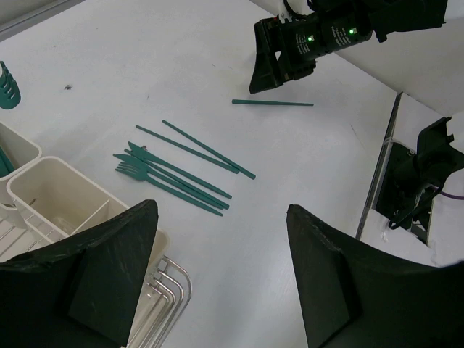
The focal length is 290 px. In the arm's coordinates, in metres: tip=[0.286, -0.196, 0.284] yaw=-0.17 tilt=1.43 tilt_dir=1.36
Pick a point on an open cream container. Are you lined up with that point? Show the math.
Open cream container: at (43, 190)
Going straight down, the gripper lands at: (176, 292)
Error right in the picture ≈ -0.135 m
Error up in the picture ≈ 0.054 m
Picture right, in the arm's axes = (cos(yaw), sin(yaw)) = (cos(-0.17), sin(-0.17)) = (0.986, -0.169)
Picture up, in the arm's axes = (-sin(yaw), cos(yaw)) = (0.169, 0.986)
Move = error right × picture right + error up × picture up = -0.135 × (0.986, -0.169) + 0.054 × (0.169, 0.986) = (-0.124, 0.076) m
Goal = tip + move = (0.286, -0.196) + (-0.124, 0.076) = (0.162, -0.120) m
Distance to move = √((-0.124)² + 0.076²) = 0.145 m
Lined up (within 0.02 m)? 0.145 ≥ 0.02, so no
